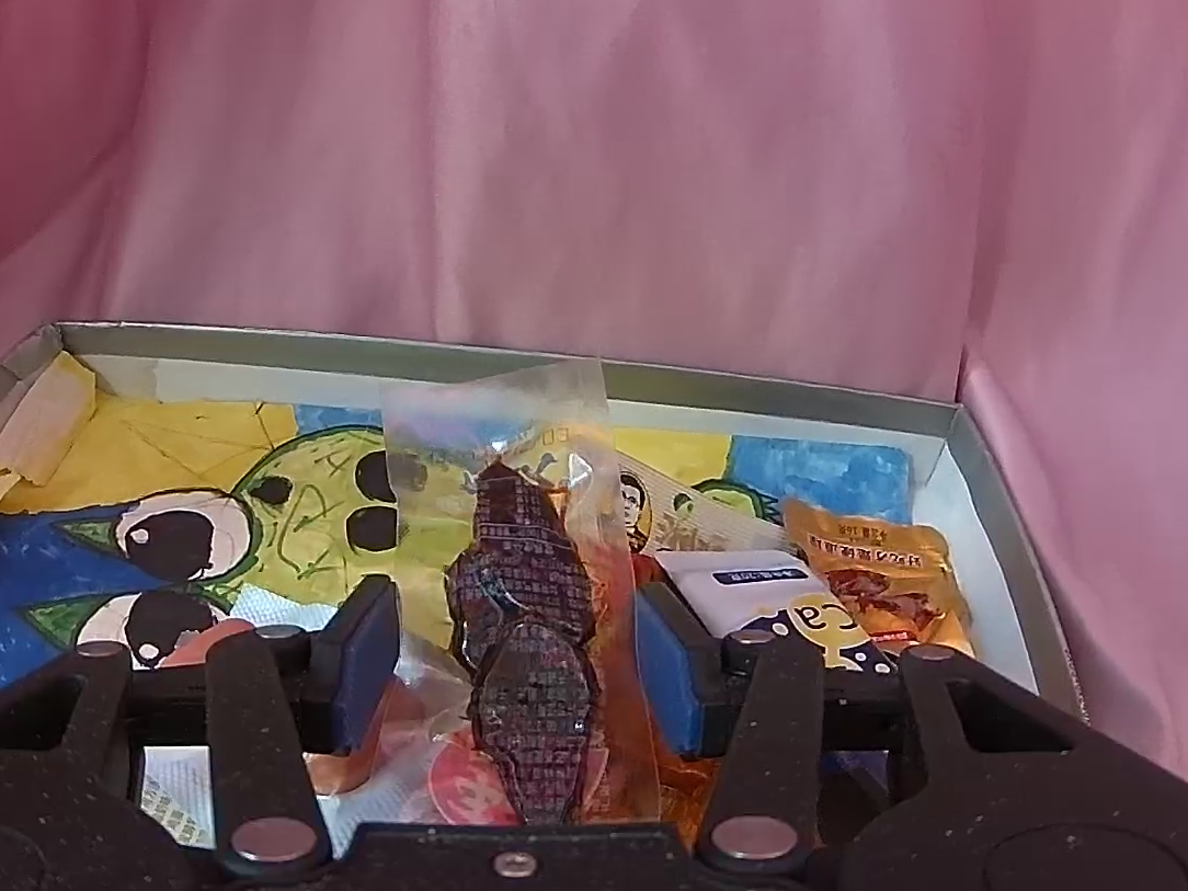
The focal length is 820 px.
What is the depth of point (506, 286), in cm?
26.3
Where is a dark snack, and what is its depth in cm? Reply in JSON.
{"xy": [515, 587], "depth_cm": 14.6}
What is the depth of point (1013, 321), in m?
0.263
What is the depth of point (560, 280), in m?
0.257
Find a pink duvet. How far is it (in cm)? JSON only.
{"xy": [875, 19], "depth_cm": 18.4}
